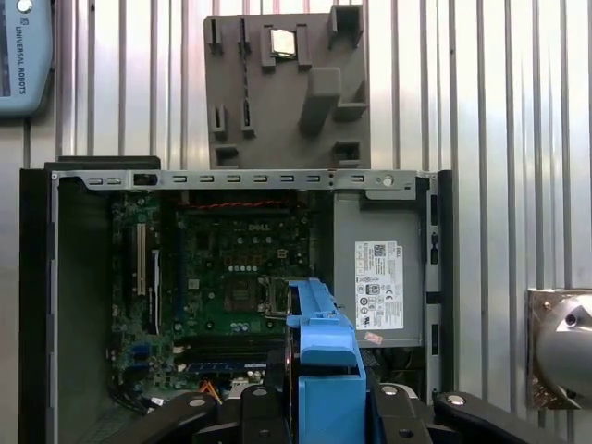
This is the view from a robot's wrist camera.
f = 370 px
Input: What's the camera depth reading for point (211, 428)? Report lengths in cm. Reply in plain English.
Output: Around 10.1 centimetres.
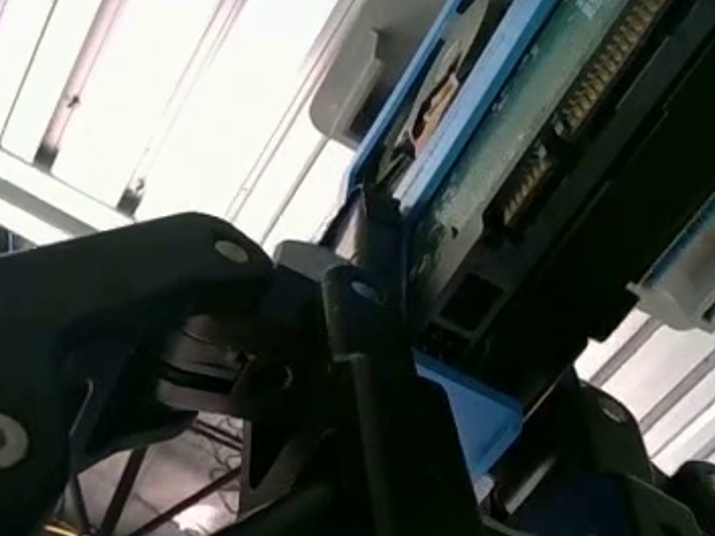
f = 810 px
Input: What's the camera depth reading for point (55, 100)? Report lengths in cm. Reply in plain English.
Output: Around 34.9 centimetres.
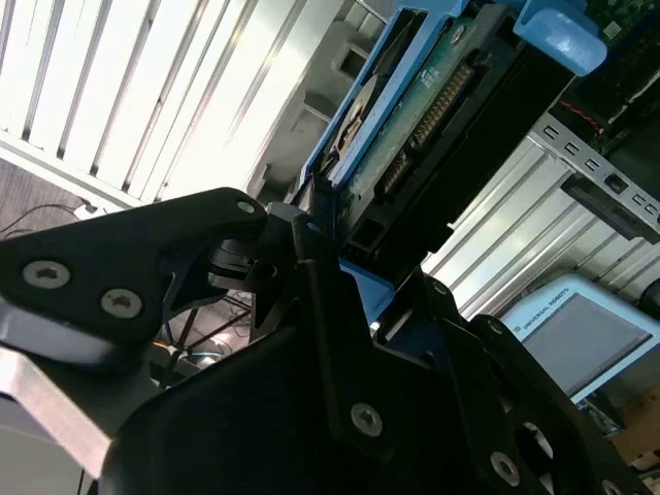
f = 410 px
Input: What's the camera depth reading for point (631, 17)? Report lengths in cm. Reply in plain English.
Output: Around 38.2 centimetres.
